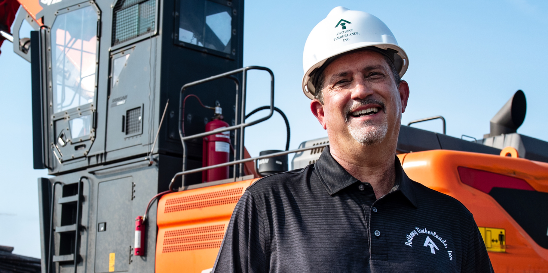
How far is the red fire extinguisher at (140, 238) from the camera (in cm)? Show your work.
Endpoints: (140, 215), (139, 255)
Physical size ≈ 33.0 cm
Size in the image = √((140 - 139)² + (255 - 215)²) = 40 px
Focal length ≈ 540 px
Distance from the camera = focal length × physical size / size in the image = 540 × 33.0 / 40 = 445.5 cm
